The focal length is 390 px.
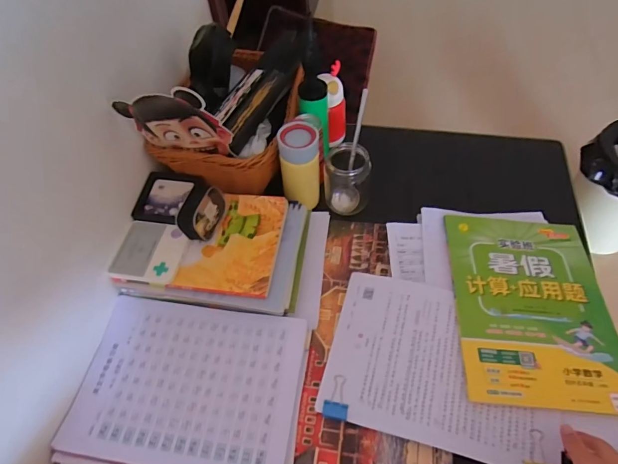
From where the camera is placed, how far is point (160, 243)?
59.2 cm

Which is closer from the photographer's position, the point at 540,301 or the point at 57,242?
the point at 57,242

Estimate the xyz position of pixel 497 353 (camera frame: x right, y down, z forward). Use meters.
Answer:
(0.245, 0.158, 0.514)

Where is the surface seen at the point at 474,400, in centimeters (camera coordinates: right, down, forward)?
(20.5, 20.9, 48.9)

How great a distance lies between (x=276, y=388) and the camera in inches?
20.60

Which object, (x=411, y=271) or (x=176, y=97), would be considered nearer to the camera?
(x=176, y=97)

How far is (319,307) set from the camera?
595mm

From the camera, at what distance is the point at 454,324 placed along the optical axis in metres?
0.548

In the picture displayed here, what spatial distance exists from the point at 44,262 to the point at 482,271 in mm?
587

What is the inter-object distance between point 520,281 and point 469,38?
129.1cm

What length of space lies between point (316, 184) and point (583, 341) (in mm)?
440

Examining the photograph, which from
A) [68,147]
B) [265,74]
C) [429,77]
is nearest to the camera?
[68,147]

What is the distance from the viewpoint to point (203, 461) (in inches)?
18.90

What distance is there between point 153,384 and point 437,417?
14.77 inches

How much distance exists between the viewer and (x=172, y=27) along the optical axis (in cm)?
65.7

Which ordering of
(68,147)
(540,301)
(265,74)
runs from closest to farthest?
(68,147), (540,301), (265,74)

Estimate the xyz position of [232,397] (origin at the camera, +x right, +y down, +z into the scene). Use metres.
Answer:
(-0.101, 0.219, 0.522)

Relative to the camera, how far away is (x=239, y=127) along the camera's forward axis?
1.965 feet

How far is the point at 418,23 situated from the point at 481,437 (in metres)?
1.598

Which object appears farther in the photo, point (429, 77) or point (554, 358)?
point (429, 77)

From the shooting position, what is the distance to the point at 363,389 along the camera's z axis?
1.719 ft

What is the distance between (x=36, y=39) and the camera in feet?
1.405

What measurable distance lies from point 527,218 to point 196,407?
59.1cm
